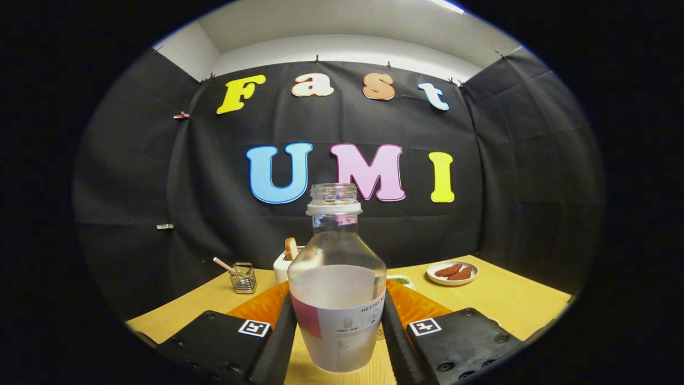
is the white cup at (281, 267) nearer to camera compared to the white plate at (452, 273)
yep

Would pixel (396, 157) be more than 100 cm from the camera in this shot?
nope

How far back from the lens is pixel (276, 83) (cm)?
80.6 cm

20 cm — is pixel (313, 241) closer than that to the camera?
yep

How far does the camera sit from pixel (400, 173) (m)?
0.830 m

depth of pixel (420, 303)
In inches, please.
3.5 in

